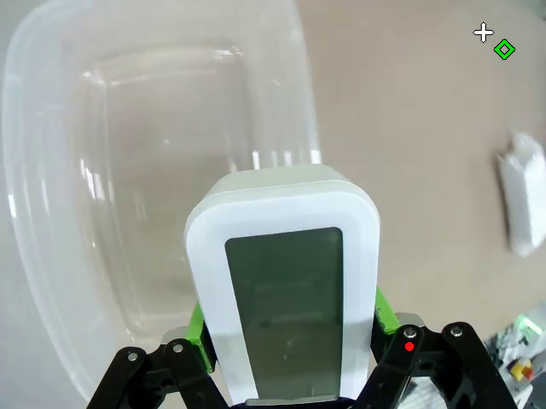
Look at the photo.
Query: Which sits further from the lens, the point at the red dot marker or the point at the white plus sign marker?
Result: point at the white plus sign marker
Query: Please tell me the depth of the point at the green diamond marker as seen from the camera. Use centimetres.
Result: 33.8
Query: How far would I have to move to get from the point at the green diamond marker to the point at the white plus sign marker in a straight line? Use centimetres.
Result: 5.6
